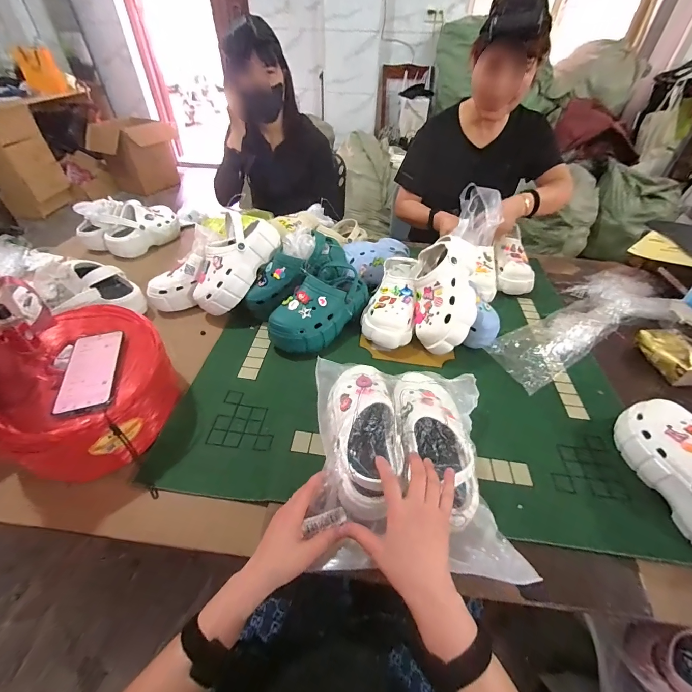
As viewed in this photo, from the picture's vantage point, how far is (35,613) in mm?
944

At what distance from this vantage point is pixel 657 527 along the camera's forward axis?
0.516 meters

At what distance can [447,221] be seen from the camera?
1.053 meters

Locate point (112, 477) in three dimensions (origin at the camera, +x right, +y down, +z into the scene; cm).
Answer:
(-36.8, 20.6, 52.5)

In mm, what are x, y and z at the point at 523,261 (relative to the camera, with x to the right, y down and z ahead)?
(505, -240, 949)

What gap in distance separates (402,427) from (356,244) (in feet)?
1.884

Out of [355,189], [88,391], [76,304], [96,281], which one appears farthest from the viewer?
[355,189]

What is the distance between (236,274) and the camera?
0.766 metres

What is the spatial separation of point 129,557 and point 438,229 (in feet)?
4.656

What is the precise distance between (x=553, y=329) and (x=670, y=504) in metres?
0.409

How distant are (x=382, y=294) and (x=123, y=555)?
1.105m

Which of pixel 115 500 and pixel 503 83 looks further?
pixel 503 83

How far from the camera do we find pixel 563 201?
110.3 centimetres

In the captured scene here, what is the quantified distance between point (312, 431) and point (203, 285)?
17.57 inches

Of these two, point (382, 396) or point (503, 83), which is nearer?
point (382, 396)

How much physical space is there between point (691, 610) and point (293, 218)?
3.551 feet

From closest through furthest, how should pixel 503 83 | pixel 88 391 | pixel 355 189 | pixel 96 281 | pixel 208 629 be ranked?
1. pixel 208 629
2. pixel 88 391
3. pixel 96 281
4. pixel 503 83
5. pixel 355 189

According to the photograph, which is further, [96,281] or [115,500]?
[96,281]

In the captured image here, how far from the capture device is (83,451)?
48.5cm

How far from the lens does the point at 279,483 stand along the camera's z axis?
53.8 centimetres

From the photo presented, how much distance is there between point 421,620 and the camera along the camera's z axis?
348mm

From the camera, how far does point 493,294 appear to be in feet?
2.937

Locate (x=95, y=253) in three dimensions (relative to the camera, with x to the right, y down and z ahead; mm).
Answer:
(-753, -280, 1004)
